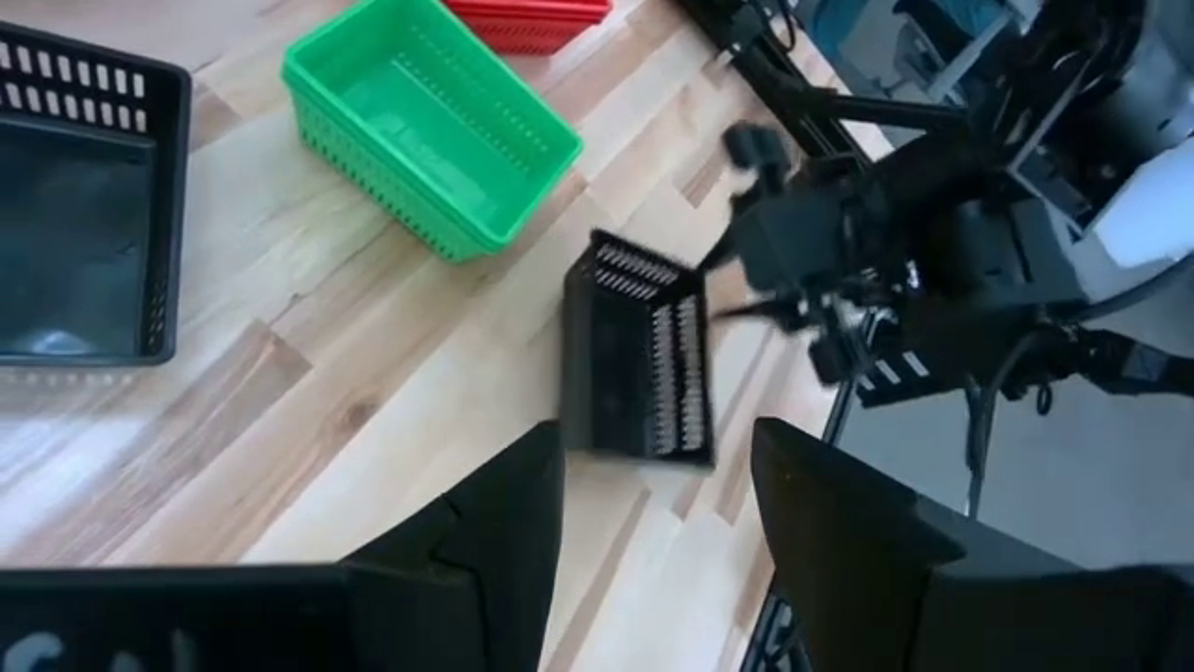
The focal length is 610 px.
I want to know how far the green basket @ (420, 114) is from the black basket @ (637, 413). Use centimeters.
26.7 cm
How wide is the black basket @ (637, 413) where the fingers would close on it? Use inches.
4.2 in
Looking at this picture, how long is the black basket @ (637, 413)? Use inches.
6.1 in
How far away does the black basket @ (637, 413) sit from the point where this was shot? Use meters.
0.464 m
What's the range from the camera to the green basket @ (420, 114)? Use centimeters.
42.3 cm
